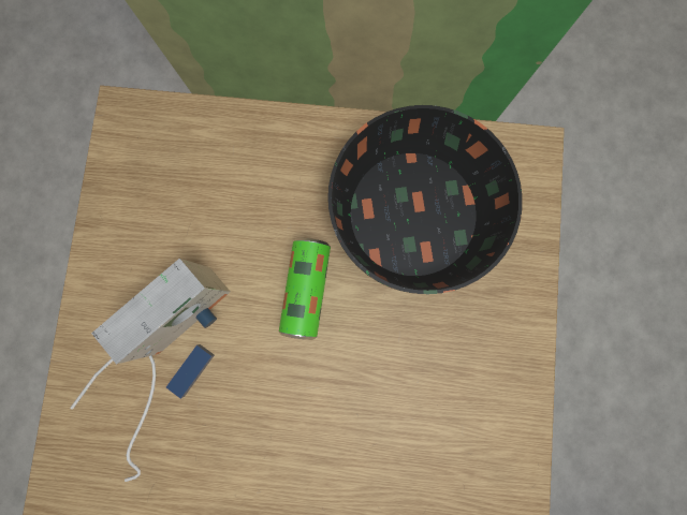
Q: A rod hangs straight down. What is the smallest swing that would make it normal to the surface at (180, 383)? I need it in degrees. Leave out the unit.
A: 0
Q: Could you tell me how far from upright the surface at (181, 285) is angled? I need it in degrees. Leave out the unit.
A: 90
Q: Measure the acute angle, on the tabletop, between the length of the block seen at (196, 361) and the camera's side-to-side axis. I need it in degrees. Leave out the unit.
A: 55
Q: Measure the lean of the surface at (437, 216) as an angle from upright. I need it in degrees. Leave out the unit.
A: 90
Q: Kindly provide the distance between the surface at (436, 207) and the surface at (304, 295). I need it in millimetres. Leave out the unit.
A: 232
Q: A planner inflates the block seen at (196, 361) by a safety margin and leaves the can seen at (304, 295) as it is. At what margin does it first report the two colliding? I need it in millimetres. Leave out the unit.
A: 101
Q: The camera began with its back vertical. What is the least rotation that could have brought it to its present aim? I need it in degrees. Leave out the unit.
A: 83
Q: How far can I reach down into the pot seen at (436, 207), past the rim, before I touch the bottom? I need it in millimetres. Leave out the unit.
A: 91
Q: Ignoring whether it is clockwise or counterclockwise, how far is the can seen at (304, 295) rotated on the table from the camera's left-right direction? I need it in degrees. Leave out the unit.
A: 82
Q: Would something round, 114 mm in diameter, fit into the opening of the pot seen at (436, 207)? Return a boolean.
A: True
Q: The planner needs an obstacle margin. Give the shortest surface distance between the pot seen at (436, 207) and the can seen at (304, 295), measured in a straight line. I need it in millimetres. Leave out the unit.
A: 22
